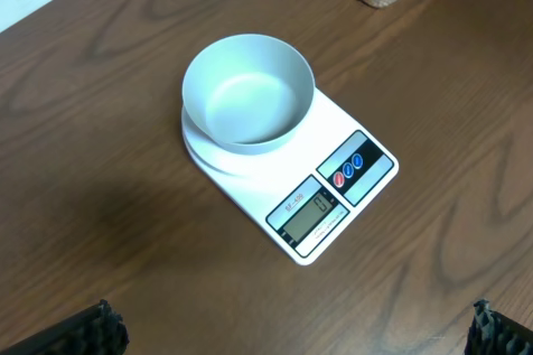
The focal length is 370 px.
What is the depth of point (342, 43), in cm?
45.3
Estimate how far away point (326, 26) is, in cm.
46.1
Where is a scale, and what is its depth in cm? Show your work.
Position in the image: (301, 186)
Opposite edges: (233, 201), (331, 100)
Apparent size = sqrt((331 - 233)^2 + (201 - 100)^2) = 141 px
Physical size: about 15.3 cm
Depth = focal length * physical size / apparent size = 370 * 15.3 / 141 = 40.1 cm
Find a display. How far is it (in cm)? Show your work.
Position in the image: (319, 206)
Opposite edges: (290, 235), (326, 199)
Apparent size = sqrt((326 - 290)^2 + (235 - 199)^2) = 51 px
Physical size: about 5.1 cm
Depth = focal length * physical size / apparent size = 370 * 5.1 / 51 = 37.0 cm
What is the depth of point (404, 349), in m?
0.340
